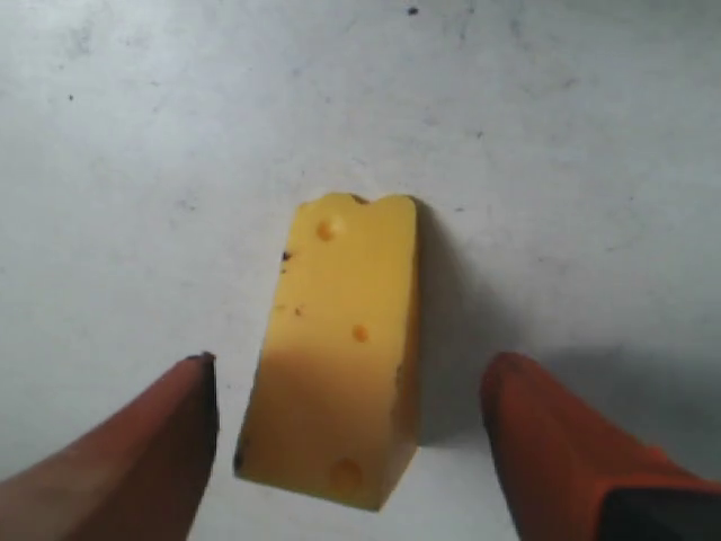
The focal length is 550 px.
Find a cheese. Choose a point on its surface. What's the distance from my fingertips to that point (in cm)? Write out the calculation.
Where the fingertips would meet: at (356, 394), depth ≈ 12.0 cm
Cheese: at (329, 431), depth ≈ 11.2 cm
Forward = object depth - fingertip depth = 11.2 - 12.0 = -0.8 cm
Right of the fingertips ≈ -0.5 cm
Down from the fingertips ≈ 0.5 cm
Total distance = √(forward² + right² + down²) = √((-0.8)² + (-0.5)² + 0.5²) = 1.1 cm
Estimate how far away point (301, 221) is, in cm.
13.6
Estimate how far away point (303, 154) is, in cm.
14.9
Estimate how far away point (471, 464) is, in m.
0.158
